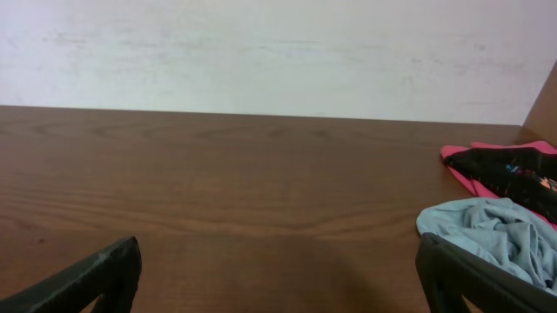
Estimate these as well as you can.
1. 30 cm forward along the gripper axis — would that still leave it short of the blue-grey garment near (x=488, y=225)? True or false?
false
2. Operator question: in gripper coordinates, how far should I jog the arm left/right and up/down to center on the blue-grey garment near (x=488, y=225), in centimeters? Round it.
22 to the right, 12 down
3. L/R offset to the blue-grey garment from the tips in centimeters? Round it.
22 to the right
